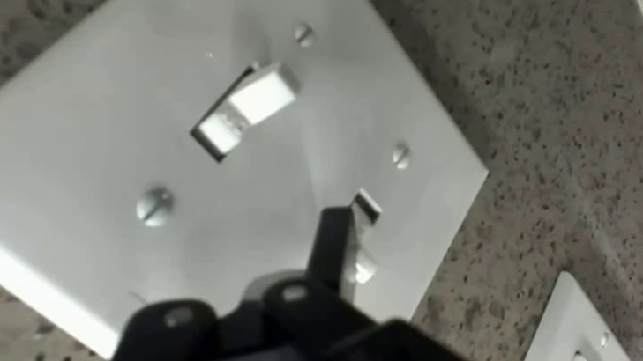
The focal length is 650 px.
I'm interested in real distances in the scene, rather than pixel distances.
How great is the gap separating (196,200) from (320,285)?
43 mm

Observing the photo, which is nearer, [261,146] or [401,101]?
[261,146]

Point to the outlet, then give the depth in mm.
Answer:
(576,331), 240 mm

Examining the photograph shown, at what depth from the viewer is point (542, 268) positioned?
23.7 cm

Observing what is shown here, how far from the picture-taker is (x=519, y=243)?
0.753 feet

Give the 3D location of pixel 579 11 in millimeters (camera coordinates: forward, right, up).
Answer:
(268, 112, 74)

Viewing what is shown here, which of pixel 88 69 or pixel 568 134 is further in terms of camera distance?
pixel 568 134

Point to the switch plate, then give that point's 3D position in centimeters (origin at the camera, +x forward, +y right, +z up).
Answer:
[227, 217], at (15.4, -2.1, -0.9)

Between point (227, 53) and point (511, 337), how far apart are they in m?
0.140

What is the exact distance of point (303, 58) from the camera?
171 millimetres

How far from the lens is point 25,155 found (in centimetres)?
13.0

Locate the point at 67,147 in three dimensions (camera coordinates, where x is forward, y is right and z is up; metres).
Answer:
(0.134, -0.049, 0.007)

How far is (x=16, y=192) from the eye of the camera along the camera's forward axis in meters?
0.128

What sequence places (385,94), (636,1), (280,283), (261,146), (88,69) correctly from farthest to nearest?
(636,1) → (385,94) → (261,146) → (88,69) → (280,283)

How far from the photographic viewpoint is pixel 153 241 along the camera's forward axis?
14.3 centimetres

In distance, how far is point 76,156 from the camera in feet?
0.442

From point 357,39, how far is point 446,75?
0.042 metres

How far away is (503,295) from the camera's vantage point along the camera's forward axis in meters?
0.222

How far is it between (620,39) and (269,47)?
7.94 inches
